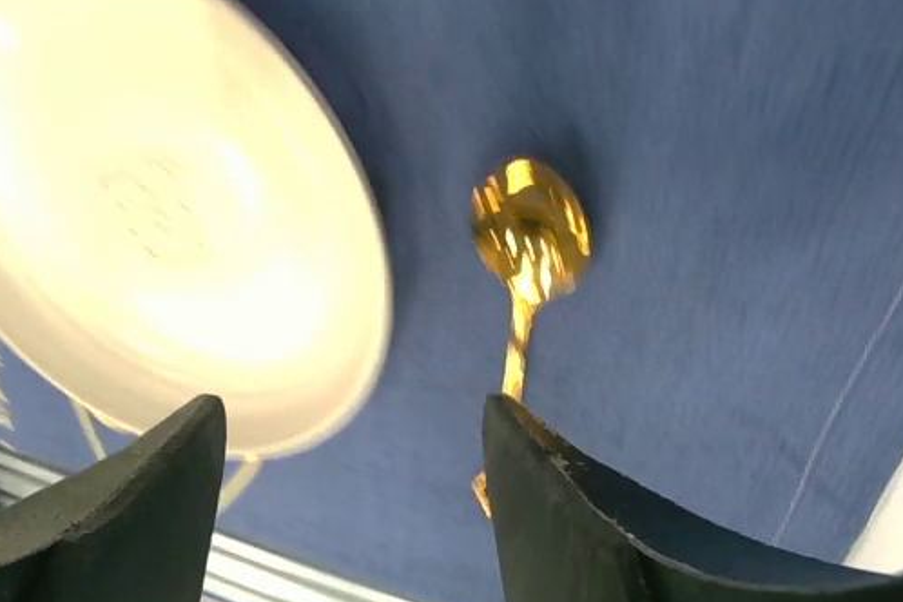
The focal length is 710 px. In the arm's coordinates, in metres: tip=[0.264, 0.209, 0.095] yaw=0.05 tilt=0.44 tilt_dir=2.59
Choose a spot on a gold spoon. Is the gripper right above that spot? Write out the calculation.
Gold spoon: at (528, 223)
Going straight down, the gripper lands at: (458, 216)
Offset right in the image ≈ 0.022 m
Offset up in the image ≈ 0.009 m
Image right, in the arm's axes = (cos(yaw), sin(yaw)) = (cos(0.05), sin(0.05)) = (0.999, 0.050)
Image up, in the arm's axes = (-sin(yaw), cos(yaw)) = (-0.050, 0.999)
Move = offset right · image right + offset up · image up = 0.022 · (0.999, 0.050) + 0.009 · (-0.050, 0.999) = (0.022, 0.010) m
New position = tip + move = (0.264, 0.209) + (0.022, 0.010) = (0.286, 0.219) m
Length of the move = √(0.022² + 0.010²) = 0.024 m
Lined up (within 0.02 m)? 0.024 ≥ 0.02, so no
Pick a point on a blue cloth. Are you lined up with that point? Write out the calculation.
Blue cloth: at (718, 46)
Going straight down, the gripper lands at: (458, 216)
Offset right in the image ≈ 0.058 m
Offset up in the image ≈ 0.058 m
Image right, in the arm's axes = (cos(yaw), sin(yaw)) = (cos(0.05), sin(0.05)) = (0.999, 0.050)
Image up, in the arm's axes = (-sin(yaw), cos(yaw)) = (-0.050, 0.999)
Move = offset right · image right + offset up · image up = 0.058 · (0.999, 0.050) + 0.058 · (-0.050, 0.999) = (0.055, 0.061) m
New position = tip + move = (0.264, 0.209) + (0.055, 0.061) = (0.319, 0.270) m
Length of the move = √(0.055² + 0.061²) = 0.082 m
Lined up (within 0.02 m)? 0.082 ≥ 0.02, so no
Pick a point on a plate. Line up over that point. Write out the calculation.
Plate: at (129, 178)
Going straight down, the gripper lands at: (458, 216)
Offset right in the image ≈ -0.121 m
Offset up in the image ≈ -0.010 m (as if seen from straight overhead; perspective puts the point's pixel above the landing spot)
Image right, in the arm's axes = (cos(yaw), sin(yaw)) = (cos(0.05), sin(0.05)) = (0.999, 0.050)
Image up, in the arm's axes = (-sin(yaw), cos(yaw)) = (-0.050, 0.999)
Move = offset right · image right + offset up · image up = -0.121 · (0.999, 0.050) + (-0.010) · (-0.050, 0.999) = (-0.120, -0.016) m
New position = tip + move = (0.264, 0.209) + (-0.120, -0.016) = (0.144, 0.193) m
Length of the move = √((-0.120)² + (-0.016)²) = 0.121 m
Lined up to begin with (within 0.02 m)? 0.121 ≥ 0.02, so no
